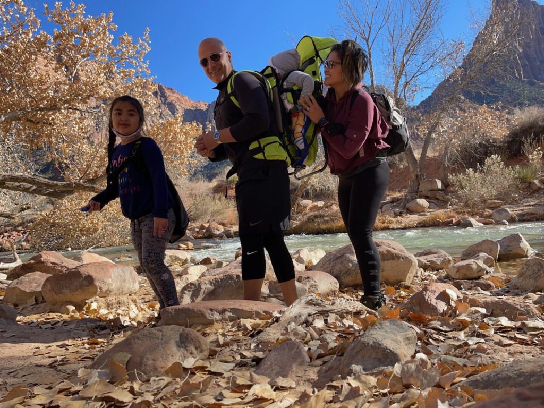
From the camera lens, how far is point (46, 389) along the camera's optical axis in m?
1.68

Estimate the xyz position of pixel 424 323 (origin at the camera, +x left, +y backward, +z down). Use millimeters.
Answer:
(-803, -2133, 627)

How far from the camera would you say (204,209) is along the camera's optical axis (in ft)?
64.6

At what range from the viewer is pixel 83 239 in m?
13.8

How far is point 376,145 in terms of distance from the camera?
238 centimetres

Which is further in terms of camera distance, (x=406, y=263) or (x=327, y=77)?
(x=406, y=263)

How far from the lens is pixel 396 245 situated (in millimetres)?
4625

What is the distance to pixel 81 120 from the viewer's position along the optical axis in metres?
9.43

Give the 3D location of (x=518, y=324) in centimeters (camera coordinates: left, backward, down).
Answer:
(-121, -199, 59)

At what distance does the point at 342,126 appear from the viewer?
93.1 inches

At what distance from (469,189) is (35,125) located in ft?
44.7

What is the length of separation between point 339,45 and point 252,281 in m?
1.53

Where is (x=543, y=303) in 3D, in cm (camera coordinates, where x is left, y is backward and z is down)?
(-173, -260, 63)

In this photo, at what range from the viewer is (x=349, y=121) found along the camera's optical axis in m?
2.35

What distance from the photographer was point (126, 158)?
2734 mm

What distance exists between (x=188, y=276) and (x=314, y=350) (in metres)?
3.34

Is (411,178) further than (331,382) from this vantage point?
Yes

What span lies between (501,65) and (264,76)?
1883 cm

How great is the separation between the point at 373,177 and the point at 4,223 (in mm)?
17533

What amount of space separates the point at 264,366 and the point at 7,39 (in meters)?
8.94

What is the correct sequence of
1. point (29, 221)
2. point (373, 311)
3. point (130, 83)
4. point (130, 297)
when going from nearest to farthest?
point (373, 311), point (130, 297), point (130, 83), point (29, 221)

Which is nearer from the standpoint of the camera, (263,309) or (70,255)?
(263,309)

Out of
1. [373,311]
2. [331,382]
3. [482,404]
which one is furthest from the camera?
[373,311]
